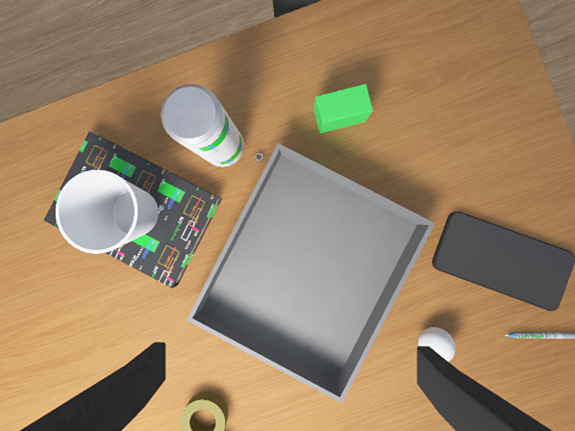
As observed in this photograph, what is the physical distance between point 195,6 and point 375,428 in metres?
1.45

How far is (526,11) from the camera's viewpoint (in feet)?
4.03

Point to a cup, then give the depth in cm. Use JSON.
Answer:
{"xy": [103, 212], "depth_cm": 37.8}

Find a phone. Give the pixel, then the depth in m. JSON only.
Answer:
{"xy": [503, 261], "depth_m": 0.396}

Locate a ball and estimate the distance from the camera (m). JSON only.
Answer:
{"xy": [438, 342], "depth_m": 0.370}

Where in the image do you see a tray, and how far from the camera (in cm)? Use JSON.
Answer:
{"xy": [311, 272], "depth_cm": 40.8}

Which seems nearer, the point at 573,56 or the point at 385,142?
the point at 385,142

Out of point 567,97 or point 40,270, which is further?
point 567,97

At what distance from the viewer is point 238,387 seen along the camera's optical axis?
1.352 feet

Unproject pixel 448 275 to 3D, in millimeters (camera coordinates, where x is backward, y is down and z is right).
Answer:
(-406, 74, 199)

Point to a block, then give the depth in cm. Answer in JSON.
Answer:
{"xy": [342, 108], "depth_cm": 36.5}

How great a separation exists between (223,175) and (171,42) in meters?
1.11

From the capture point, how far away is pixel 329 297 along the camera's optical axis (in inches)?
16.01

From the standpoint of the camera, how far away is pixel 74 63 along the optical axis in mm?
1271

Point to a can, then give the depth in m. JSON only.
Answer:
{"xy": [202, 125], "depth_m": 0.280}

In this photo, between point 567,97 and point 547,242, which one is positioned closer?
point 547,242

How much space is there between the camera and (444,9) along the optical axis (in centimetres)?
40.8

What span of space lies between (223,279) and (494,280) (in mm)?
330

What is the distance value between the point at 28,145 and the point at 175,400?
37.7 cm

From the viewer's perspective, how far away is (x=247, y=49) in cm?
41.4

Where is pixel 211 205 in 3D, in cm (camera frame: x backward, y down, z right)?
(-39.4, -1.2, -9.2)

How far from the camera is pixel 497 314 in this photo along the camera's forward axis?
404 mm

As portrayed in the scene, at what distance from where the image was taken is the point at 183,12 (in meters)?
1.26
